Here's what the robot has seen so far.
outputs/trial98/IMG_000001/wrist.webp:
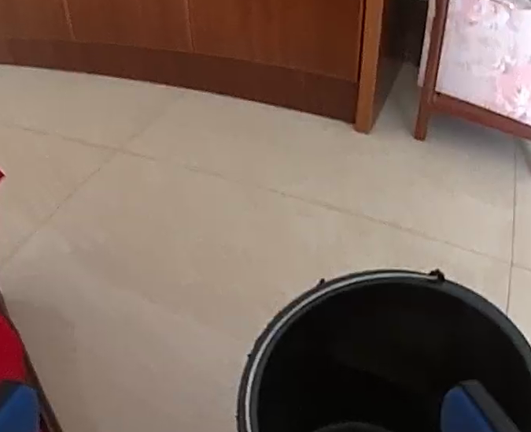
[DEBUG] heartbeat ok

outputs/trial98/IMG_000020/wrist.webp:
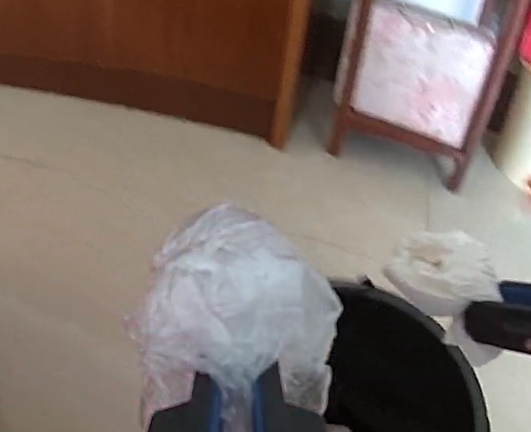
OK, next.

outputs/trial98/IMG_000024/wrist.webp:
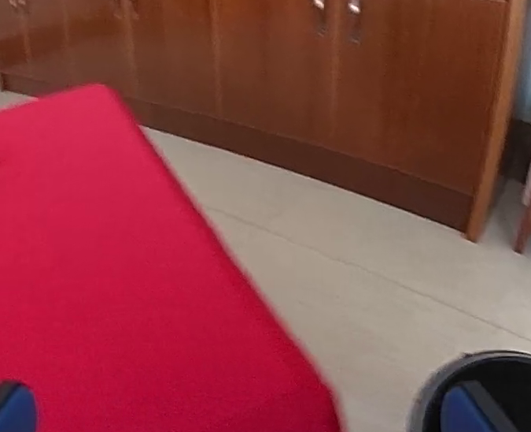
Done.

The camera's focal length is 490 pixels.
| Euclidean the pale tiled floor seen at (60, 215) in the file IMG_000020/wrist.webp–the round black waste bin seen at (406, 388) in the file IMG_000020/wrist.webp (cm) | 64 |
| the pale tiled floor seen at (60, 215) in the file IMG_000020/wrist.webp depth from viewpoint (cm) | 79 |
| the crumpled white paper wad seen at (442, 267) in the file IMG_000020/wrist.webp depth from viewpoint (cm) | 20 |
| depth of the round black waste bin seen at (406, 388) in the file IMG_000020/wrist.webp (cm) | 44 |
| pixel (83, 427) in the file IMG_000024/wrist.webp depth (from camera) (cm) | 18 |
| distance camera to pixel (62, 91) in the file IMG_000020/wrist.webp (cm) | 110 |
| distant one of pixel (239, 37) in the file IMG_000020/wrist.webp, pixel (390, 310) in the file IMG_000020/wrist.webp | pixel (239, 37) in the file IMG_000020/wrist.webp |
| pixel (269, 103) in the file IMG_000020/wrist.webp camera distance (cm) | 99 |
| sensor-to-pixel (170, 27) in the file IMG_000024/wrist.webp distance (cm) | 135 |
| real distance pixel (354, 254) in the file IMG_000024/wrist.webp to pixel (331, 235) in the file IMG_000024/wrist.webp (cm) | 8 |
